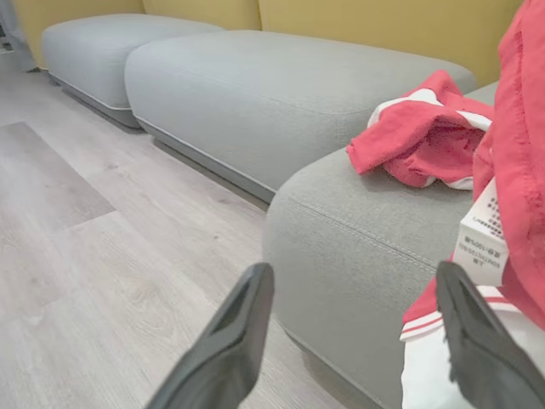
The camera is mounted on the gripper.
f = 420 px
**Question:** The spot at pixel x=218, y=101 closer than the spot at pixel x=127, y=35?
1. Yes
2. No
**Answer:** 1. Yes

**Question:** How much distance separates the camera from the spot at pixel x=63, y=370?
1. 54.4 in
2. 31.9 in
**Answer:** 2. 31.9 in

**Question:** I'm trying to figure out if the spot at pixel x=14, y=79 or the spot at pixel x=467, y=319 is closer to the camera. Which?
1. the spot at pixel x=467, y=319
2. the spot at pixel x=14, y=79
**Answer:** 1. the spot at pixel x=467, y=319

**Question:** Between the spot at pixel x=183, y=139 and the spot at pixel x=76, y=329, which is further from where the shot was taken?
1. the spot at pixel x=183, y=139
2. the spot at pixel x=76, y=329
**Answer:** 1. the spot at pixel x=183, y=139

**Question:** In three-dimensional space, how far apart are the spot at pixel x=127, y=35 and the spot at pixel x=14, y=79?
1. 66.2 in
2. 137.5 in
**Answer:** 1. 66.2 in

